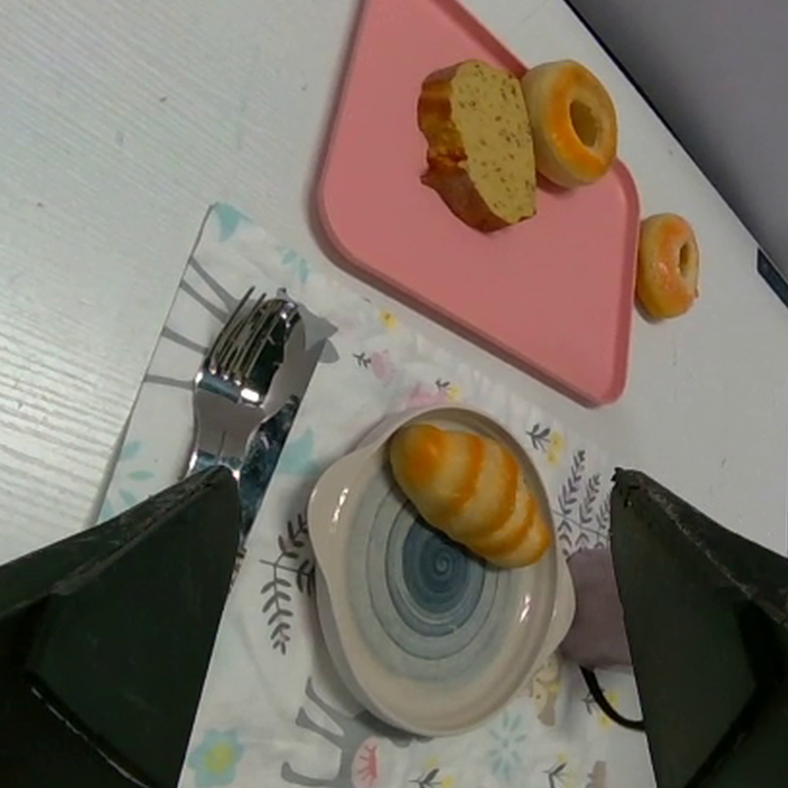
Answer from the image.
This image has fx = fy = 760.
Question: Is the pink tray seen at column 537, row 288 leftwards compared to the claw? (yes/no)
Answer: No

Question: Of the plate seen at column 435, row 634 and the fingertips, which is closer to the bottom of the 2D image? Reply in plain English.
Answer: The plate seen at column 435, row 634 is nearer the bottom of the 2D image than the fingertips.

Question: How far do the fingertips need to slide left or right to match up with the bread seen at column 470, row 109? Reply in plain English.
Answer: Looks like 1.6 cm right.

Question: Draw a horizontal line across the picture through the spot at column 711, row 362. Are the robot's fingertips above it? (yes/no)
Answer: No.

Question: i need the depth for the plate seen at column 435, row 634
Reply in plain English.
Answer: That's 43.5 cm.

